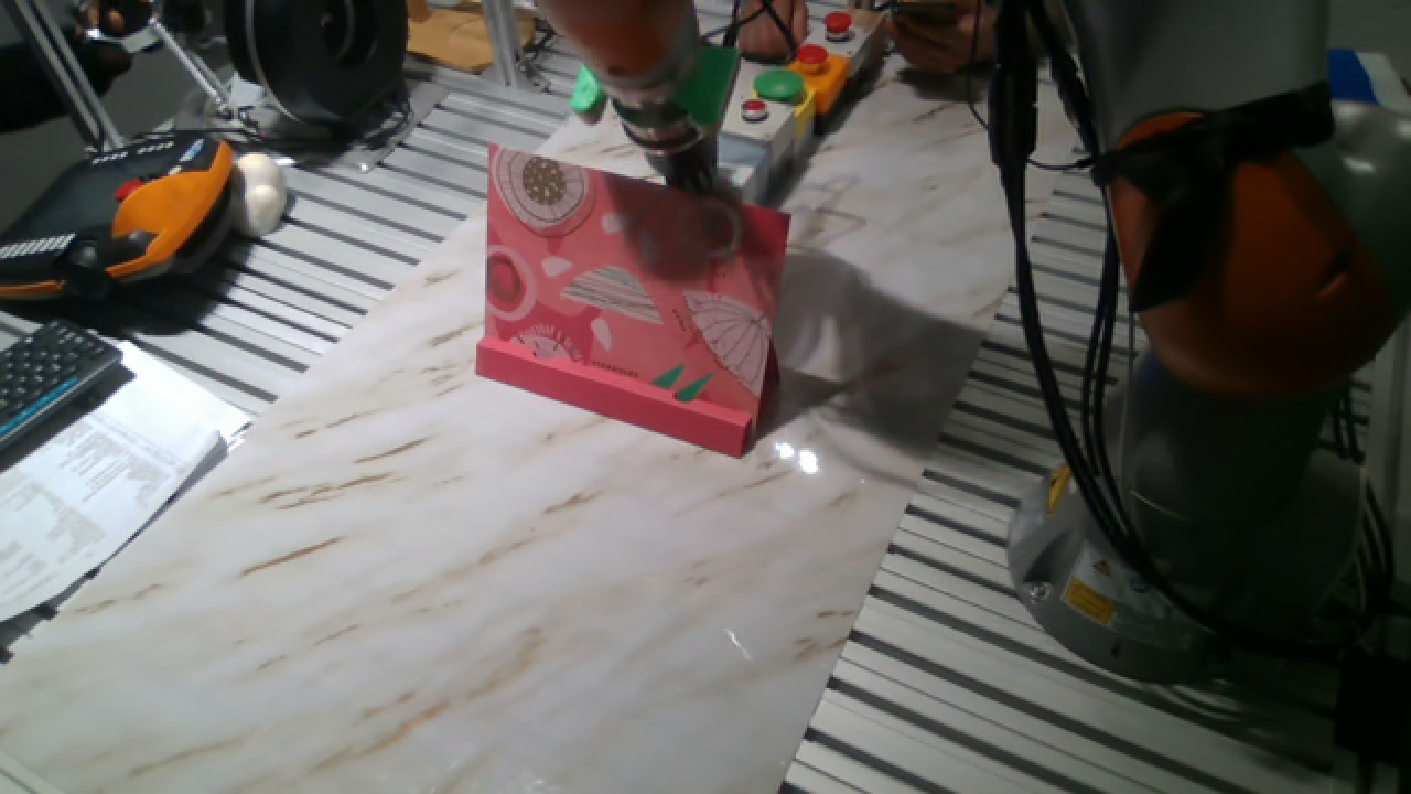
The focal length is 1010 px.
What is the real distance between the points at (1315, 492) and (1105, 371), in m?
0.153
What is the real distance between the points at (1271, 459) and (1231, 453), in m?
0.024
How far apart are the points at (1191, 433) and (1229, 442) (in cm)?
2.3
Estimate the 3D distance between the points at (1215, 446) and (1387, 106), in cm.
22.1
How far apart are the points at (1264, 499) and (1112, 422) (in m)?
0.104
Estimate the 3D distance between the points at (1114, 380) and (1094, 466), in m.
0.062
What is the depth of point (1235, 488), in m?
0.654
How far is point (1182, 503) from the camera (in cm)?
66.5
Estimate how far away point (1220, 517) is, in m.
0.660
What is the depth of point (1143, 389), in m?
0.691
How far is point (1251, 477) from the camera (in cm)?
65.2
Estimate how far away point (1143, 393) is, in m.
0.690
